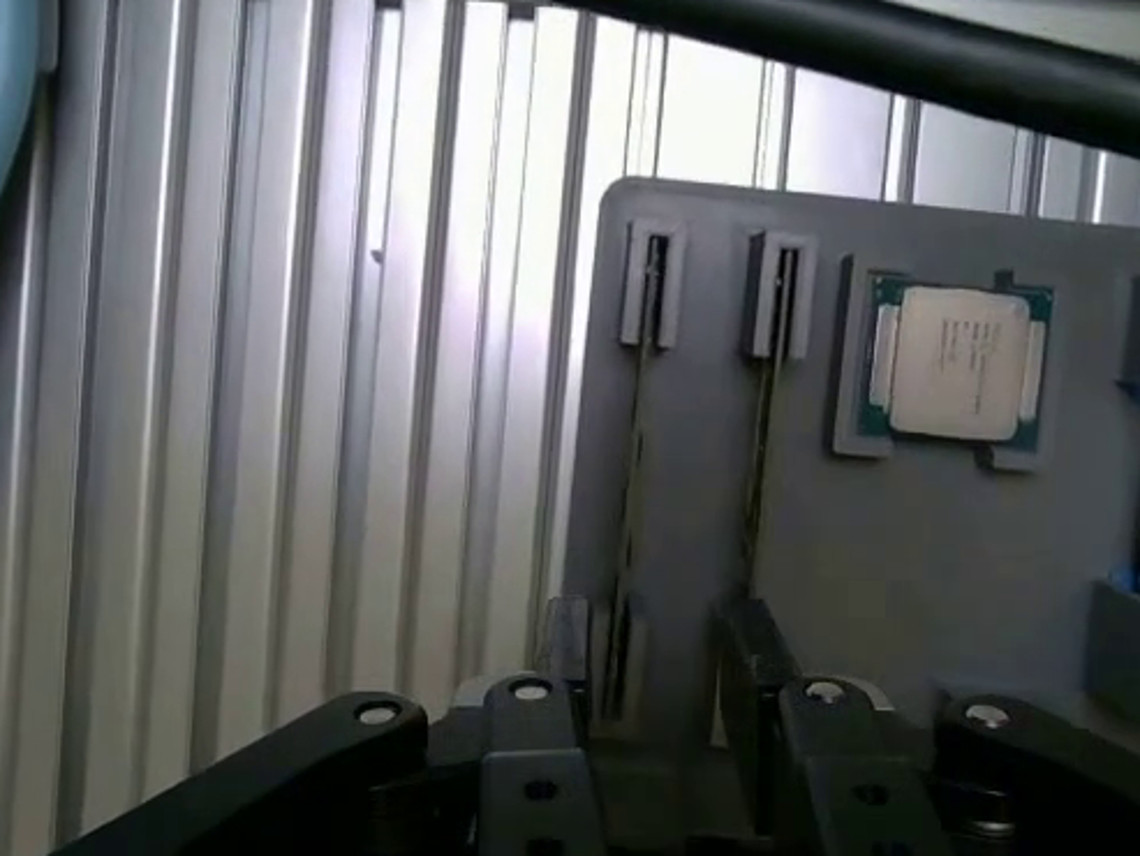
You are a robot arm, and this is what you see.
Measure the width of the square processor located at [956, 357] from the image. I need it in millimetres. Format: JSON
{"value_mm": 51}
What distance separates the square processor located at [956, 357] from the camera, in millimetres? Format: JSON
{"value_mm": 258}
